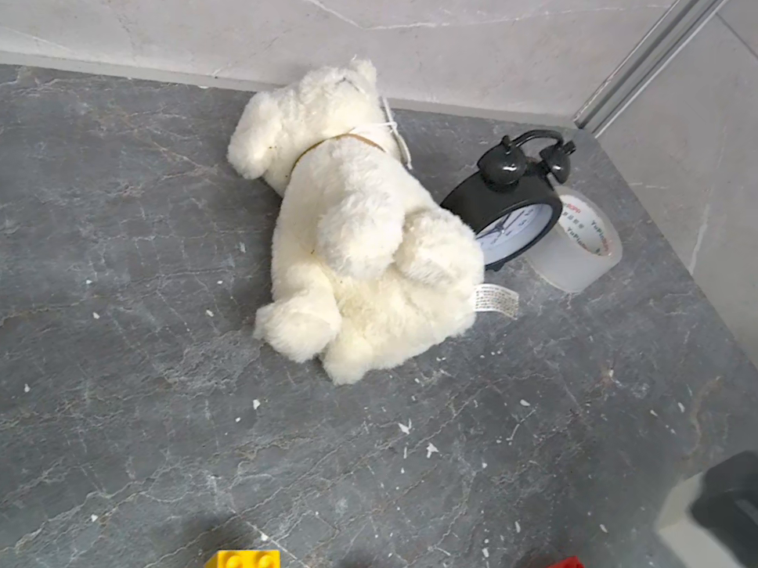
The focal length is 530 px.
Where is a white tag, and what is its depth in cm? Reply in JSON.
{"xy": [497, 298], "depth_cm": 36.0}
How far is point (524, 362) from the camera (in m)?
0.474
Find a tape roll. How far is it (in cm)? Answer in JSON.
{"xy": [575, 253], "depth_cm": 51.9}
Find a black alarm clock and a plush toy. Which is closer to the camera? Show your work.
Black alarm clock: pixel (507, 203), depth ≈ 42.1 cm
Plush toy: pixel (377, 259), depth ≈ 29.9 cm
Depths: 29.9 < 42.1
Closer to the camera: plush toy
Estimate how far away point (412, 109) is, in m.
0.646
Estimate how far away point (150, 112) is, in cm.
44.4
